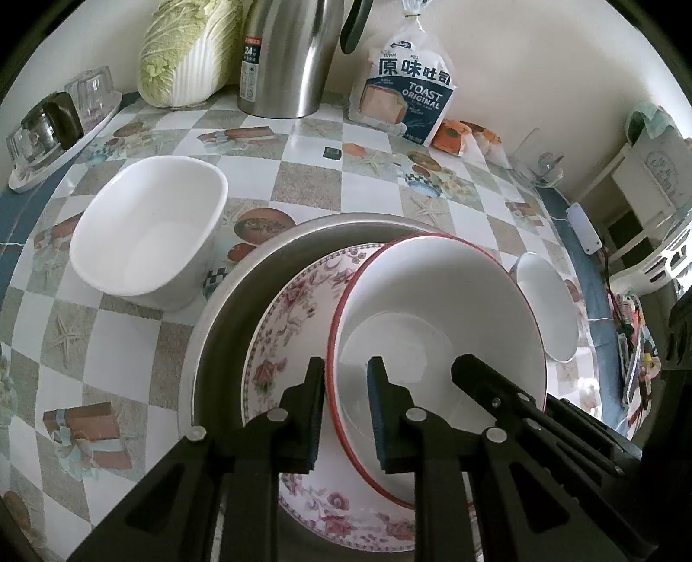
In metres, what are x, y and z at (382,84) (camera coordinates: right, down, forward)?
(0.050, -0.277, 0.262)

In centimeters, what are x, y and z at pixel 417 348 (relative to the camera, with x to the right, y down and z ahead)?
(4.1, 2.9, 14.6)

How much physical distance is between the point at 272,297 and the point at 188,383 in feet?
0.19

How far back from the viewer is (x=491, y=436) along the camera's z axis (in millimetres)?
63

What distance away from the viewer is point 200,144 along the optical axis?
239mm

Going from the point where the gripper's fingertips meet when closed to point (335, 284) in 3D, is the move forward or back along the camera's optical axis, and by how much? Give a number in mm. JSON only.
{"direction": "forward", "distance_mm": 25}

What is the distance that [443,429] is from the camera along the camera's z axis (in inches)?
2.75

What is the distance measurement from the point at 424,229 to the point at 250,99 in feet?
0.98

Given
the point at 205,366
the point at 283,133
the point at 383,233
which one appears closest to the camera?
the point at 205,366

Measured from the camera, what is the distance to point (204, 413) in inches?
3.67

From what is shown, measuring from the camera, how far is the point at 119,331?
0.476ft

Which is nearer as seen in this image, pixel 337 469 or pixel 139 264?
pixel 337 469

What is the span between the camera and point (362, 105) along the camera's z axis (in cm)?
29.8

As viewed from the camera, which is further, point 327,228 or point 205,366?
point 327,228

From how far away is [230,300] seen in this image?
118mm

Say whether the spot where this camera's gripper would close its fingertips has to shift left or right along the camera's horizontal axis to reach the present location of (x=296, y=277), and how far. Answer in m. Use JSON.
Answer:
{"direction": "left", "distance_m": 0.024}

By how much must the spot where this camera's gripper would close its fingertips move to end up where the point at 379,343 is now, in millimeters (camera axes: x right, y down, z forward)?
(19, -10, 11)

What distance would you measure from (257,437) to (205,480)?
0.071 ft

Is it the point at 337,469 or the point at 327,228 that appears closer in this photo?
the point at 337,469

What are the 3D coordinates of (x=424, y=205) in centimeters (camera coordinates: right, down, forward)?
(9.0, -10.4, 27.9)

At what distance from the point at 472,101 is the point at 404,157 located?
9.55 inches

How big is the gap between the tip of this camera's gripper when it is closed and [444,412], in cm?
6.9

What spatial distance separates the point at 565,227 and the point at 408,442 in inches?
23.01

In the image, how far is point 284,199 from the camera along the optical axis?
0.23 meters

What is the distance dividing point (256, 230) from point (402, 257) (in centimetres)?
14.4

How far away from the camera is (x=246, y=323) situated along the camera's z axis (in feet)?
0.39

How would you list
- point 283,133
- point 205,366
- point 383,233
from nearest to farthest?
point 205,366 < point 383,233 < point 283,133
